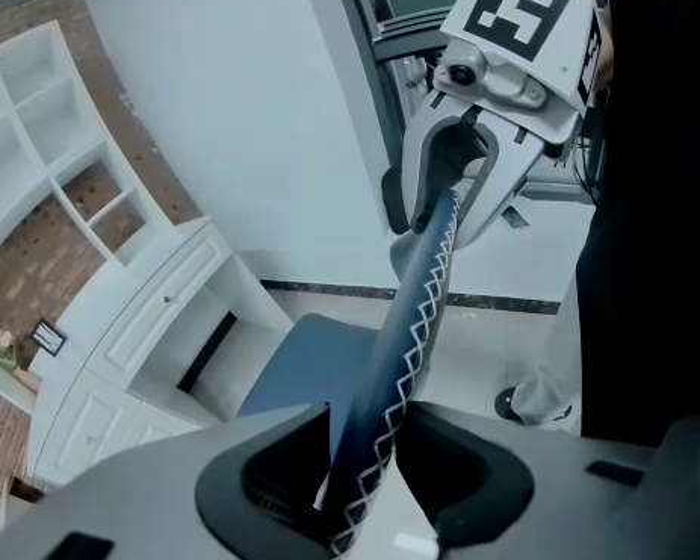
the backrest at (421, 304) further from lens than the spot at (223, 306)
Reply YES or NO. NO
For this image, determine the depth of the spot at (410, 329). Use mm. Approx. 109 mm
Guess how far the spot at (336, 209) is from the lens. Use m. Approx. 0.913 m
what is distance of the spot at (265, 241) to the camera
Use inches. Approx. 49.8 in
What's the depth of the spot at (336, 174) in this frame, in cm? Approx. 79.4 cm
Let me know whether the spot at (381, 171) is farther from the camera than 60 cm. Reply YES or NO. YES
